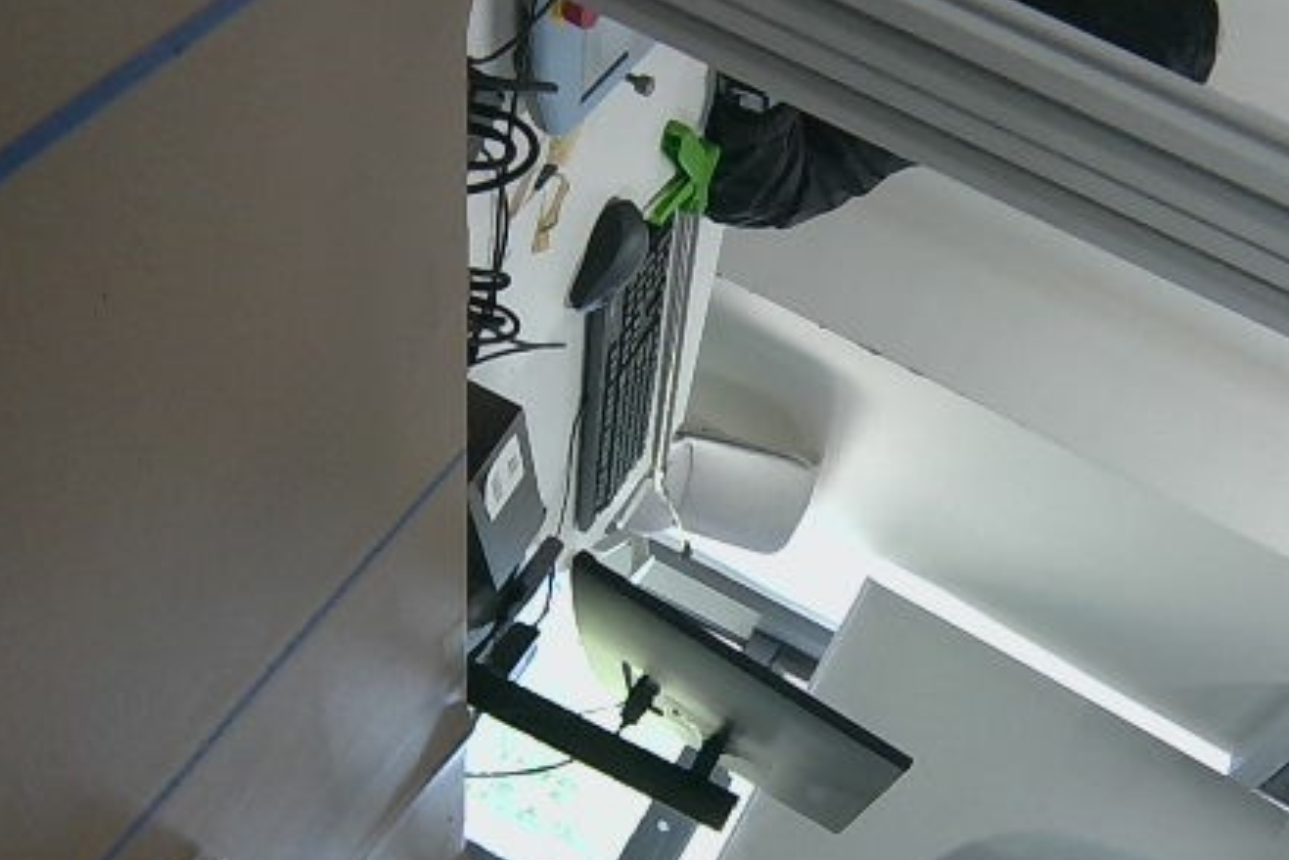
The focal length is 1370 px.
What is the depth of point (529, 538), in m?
1.216
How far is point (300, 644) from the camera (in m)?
0.751
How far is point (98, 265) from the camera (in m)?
0.445
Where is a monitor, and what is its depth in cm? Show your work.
Location: (803, 752)
Endpoints: (576, 607), (872, 797)
Apparent size = sqrt((872 - 576)**2 + (797 - 607)**2) = 352 px
True size ~ 30.7 cm
Distance from the camera = focal length * true size / apparent size = 1370 * 30.7 / 352 = 119.5 cm
